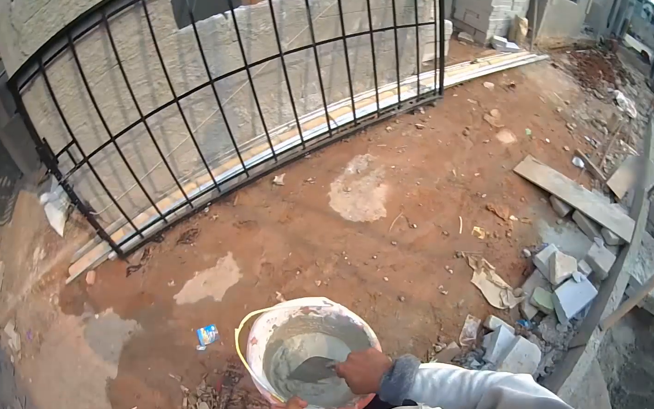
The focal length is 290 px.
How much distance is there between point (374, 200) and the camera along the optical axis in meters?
1.81

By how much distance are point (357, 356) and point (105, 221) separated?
2207mm

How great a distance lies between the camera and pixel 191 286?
5.265 ft

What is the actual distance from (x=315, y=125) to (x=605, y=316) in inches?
92.99

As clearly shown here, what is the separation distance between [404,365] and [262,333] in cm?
31.9

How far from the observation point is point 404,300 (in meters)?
1.45

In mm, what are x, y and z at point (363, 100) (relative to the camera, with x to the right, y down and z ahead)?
(278, -848, 2203)

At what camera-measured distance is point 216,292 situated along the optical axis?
5.052 ft

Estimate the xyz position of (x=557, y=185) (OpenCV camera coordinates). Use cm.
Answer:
(182.5, -18.1, 172.5)

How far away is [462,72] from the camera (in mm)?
2735

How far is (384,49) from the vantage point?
2123 mm

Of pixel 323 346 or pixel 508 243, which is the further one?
pixel 508 243

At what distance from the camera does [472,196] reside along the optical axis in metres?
1.81

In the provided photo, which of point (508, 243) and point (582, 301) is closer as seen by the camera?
point (582, 301)

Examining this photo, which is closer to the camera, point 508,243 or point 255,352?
point 255,352

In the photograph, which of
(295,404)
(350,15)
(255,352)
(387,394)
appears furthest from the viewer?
(350,15)

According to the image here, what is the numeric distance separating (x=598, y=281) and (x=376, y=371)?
196.1 cm

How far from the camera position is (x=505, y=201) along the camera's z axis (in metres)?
1.79

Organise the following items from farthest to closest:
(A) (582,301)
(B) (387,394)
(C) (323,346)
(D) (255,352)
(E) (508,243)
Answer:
(E) (508,243)
(A) (582,301)
(C) (323,346)
(D) (255,352)
(B) (387,394)

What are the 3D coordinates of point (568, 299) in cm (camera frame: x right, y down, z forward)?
(142.2, 55.9, 116.6)

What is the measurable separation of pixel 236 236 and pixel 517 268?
1.82 m

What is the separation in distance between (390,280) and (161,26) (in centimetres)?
199.0

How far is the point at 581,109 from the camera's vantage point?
2.60 m
